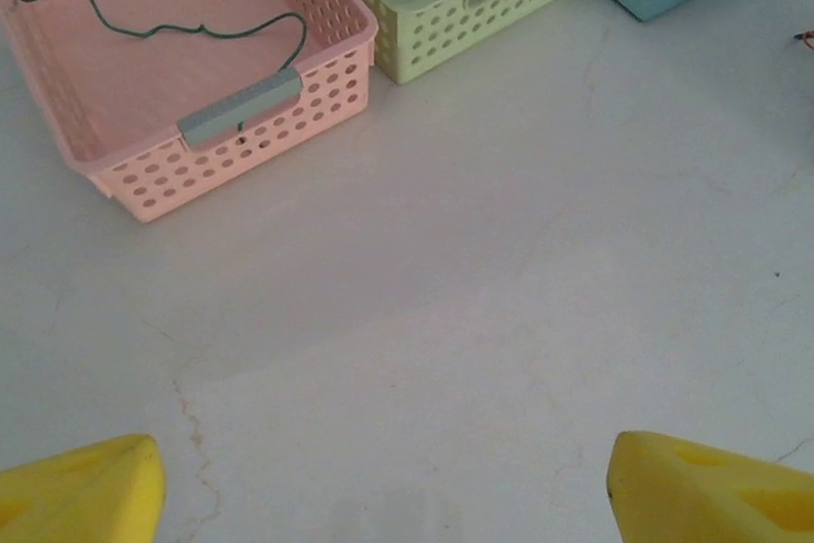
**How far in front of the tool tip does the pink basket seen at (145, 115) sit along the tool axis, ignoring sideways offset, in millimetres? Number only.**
356

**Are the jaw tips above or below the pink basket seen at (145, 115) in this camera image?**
below

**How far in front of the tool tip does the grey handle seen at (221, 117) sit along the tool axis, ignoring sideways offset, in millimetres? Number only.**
252

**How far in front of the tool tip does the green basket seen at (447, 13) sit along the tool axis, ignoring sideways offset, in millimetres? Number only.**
350

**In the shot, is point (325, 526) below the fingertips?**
yes

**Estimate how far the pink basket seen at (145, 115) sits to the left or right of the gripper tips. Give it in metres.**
left by 0.185

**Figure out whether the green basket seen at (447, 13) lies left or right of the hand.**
right

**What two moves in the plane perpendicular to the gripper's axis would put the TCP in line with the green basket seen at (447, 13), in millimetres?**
right by 46, then up by 65

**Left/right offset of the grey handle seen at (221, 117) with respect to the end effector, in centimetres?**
left by 9.5

